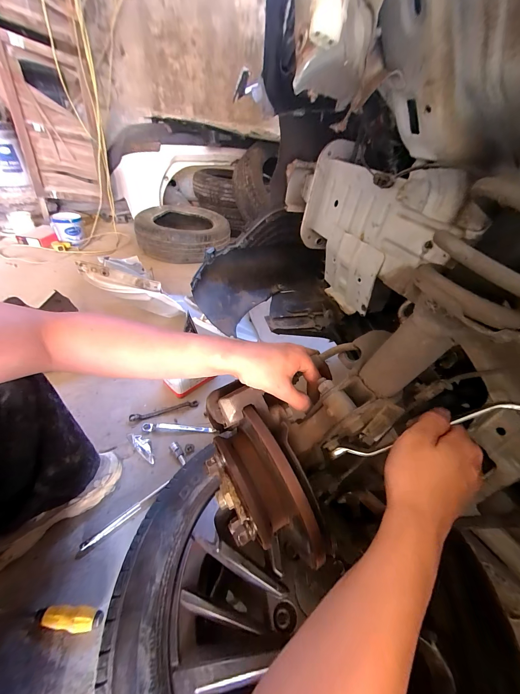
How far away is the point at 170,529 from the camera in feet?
1.35

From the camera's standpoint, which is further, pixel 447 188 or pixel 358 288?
pixel 358 288

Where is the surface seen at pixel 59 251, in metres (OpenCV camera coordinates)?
(-1.172, -0.559, 1.511)

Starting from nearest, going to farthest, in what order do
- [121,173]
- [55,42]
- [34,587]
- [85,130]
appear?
[34,587], [55,42], [85,130], [121,173]

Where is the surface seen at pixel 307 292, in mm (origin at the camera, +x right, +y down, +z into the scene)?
(152, -174, 834)

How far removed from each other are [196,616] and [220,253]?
762 mm

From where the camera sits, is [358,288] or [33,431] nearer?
[33,431]

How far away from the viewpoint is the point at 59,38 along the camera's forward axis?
1332 mm

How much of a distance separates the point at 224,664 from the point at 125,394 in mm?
681

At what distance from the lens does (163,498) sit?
17.99 inches

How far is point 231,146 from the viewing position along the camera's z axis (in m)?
1.76

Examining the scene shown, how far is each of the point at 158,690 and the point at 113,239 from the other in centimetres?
195.9

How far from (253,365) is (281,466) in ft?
0.35

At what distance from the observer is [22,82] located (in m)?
1.37

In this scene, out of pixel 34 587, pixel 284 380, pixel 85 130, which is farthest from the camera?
pixel 85 130

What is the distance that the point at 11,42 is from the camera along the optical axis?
1.25 meters

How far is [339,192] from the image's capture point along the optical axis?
0.60m

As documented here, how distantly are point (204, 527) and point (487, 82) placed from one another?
24.94 inches

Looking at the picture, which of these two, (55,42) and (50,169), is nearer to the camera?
(55,42)

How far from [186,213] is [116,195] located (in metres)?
0.76

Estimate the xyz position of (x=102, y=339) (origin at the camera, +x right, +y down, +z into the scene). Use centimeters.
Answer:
(-18.4, -0.8, 30.2)

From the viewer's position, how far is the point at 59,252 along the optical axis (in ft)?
4.93

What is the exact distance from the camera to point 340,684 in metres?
0.15
